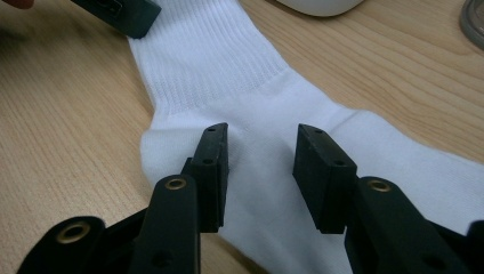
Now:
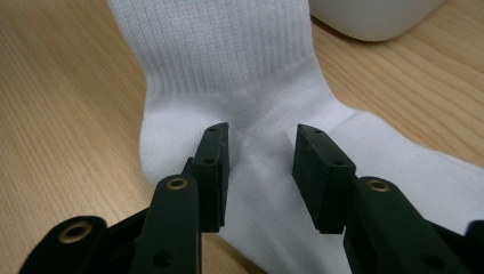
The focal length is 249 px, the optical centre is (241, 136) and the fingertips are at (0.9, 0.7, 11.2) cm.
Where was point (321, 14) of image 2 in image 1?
out of view
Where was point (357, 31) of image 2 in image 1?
[310, 7]
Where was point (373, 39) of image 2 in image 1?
[324, 14]
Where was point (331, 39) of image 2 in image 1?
[289, 17]
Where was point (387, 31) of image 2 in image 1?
[336, 7]
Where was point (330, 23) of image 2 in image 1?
[285, 2]
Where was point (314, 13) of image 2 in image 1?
out of view
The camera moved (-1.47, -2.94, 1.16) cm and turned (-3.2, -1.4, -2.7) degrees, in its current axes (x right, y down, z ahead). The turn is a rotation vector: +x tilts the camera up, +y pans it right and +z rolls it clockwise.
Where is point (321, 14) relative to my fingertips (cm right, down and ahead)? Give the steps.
Match in image 1: out of view, so can't triangulate
Depth ≈ 14.8 cm
Right of the camera = (x − centre x) × depth ÷ focal length = (321 − 241) × 14.8 ÷ 249 = 4.8 cm
Down from the camera = (y − centre y) × depth ÷ focal length = (14 − 136) × 14.8 ÷ 249 = -7.3 cm
Offset = (right, down, depth) − fingertips = (4.8, -7.3, 14.8) − (0.9, 0.7, 11.2) = (3.9, -8.0, 3.6) cm
Would the fingertips close on that exact spot? no
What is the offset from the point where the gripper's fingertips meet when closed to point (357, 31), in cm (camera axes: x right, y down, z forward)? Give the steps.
Match in image 1: (310, 7)
Lens distortion: small
With the camera's turn undone = (310, 7) rotated by (3.2, 1.4, 2.7) degrees = (325, -9)
Disparity in y = -9 − 31 = -40 px
Pixels from centre = -9 − 136 = -145 px
Depth = (focal length × move down − pixels from centre × move ahead) ÷ disparity = (249 × (-2.94) − (-145) × 1.16) ÷ (-40) = (-732.06 − (-168.2)) ÷ (-40) = -563.86 ÷ (-40) = 14.1 cm
Right of the camera = (x − centre x) × depth ÷ focal length = (357 − 241) × 14.1 ÷ 249 = 6.6 cm
Down from the camera = (y − centre y) × depth ÷ focal length = (31 − 136) × 14.1 ÷ 249 = -5.9 cm
Offset = (right, down, depth) − fingertips = (6.6, -5.9, 14.1) − (0.9, 0.7, 11.2) = (5.7, -6.6, 2.9) cm
Would the fingertips close on that exact spot? no
